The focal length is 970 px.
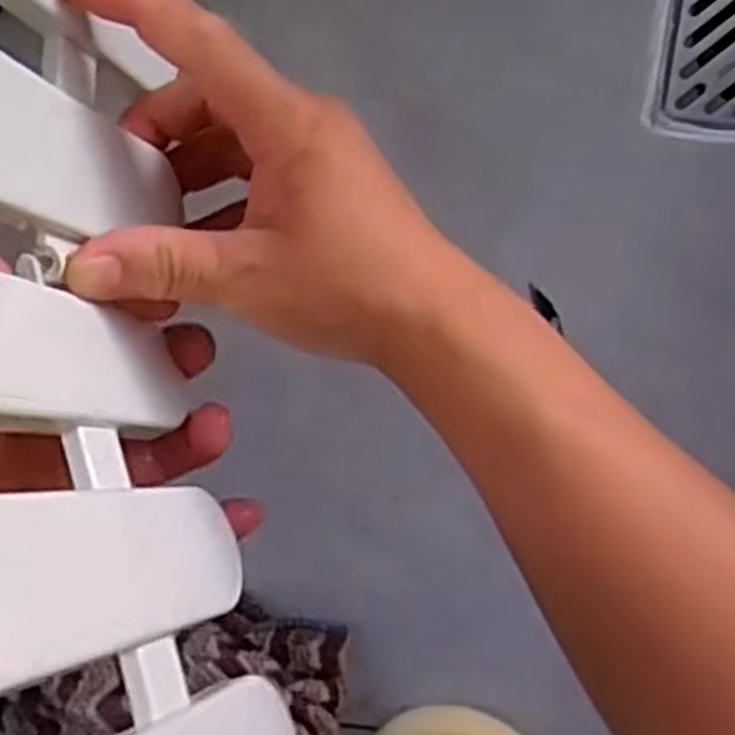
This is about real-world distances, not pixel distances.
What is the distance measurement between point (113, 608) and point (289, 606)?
0.794 ft

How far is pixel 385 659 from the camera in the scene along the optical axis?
46.5cm

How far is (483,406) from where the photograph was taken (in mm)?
273

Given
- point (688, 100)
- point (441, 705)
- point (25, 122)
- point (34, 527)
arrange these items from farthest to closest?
1. point (441, 705)
2. point (688, 100)
3. point (25, 122)
4. point (34, 527)

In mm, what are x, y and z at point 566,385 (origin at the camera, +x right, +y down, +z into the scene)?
(55, 5, 270)

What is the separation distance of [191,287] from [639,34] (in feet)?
0.802

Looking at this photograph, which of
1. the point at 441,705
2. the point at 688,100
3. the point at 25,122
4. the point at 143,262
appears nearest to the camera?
the point at 25,122

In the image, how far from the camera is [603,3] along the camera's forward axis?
1.322ft

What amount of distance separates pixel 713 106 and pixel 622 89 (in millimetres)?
41

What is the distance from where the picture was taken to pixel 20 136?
9.48 inches

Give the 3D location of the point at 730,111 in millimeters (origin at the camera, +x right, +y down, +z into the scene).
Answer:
(158, -111, 416)

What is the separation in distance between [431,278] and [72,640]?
0.423 feet

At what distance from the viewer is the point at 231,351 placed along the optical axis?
463mm

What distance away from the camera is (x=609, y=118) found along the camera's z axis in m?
0.414

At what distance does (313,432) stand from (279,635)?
0.092 m

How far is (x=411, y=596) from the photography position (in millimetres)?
456

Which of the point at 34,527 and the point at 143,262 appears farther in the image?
the point at 143,262

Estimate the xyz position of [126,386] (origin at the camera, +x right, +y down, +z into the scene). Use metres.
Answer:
(-0.067, 0.005, 0.271)

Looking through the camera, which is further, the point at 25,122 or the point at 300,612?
the point at 300,612

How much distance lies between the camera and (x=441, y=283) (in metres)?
0.271

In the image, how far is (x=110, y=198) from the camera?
282mm

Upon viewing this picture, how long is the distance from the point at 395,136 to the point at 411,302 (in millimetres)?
177

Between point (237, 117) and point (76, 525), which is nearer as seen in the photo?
point (76, 525)
